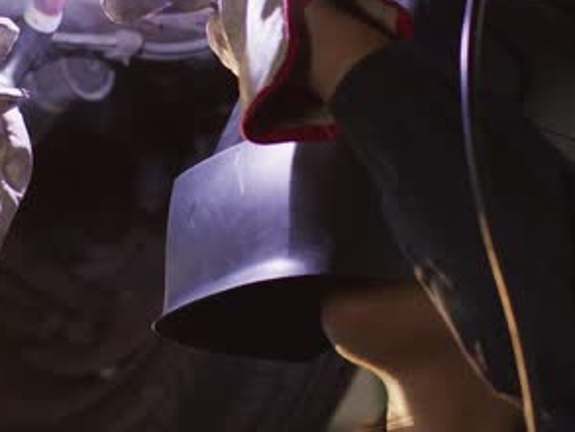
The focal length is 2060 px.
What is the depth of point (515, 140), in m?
1.159
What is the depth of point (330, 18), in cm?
121.4
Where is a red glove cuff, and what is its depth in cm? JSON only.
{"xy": [293, 48], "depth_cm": 120.5}
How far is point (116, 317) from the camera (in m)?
1.943
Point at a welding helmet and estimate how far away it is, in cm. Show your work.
Location: (332, 203)
Endpoints: (156, 328), (572, 22)
Apparent span = √((572 − 156)² + (328 − 22)²) = 516 px
Real span ≈ 34.1 cm
Depth = focal length × real span ÷ apparent span = 2060 × 34.1 ÷ 516 = 136.1 cm
